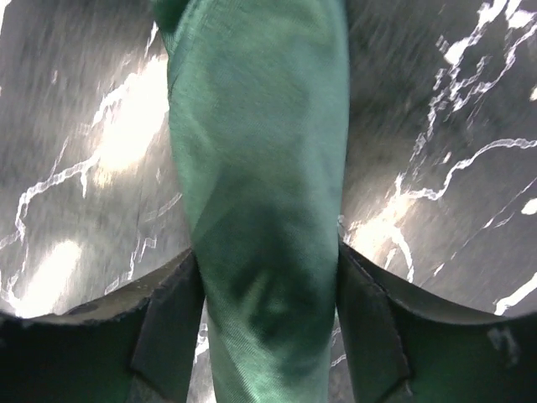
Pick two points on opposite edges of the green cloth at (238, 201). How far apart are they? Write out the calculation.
Actual size ≈ 5.8 cm
Endpoints: (183, 201), (340, 201)
Size in pixels = 340 - 183 = 157 px
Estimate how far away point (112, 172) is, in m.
0.141
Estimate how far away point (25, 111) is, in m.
0.132
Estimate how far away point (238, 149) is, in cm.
10.8
